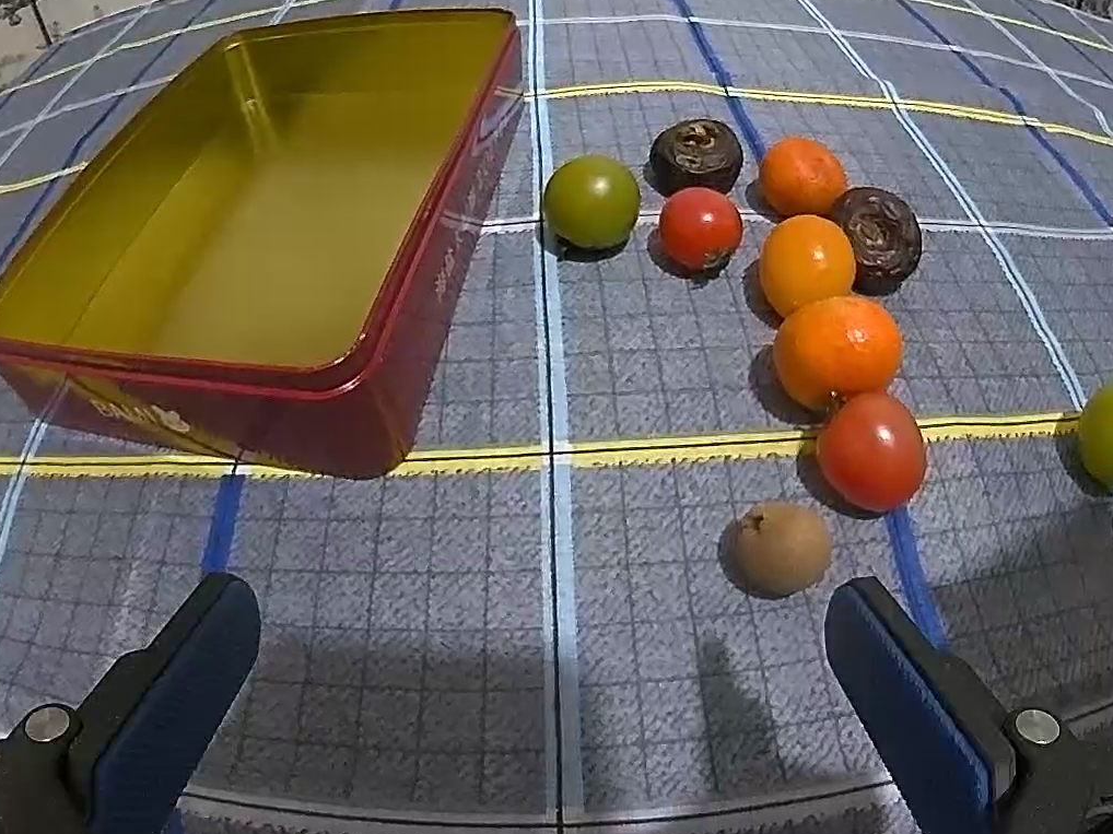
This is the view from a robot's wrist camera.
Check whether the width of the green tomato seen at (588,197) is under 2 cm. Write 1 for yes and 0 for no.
0
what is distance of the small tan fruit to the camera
15.6 cm.
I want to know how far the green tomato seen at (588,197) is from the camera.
23.2 cm.
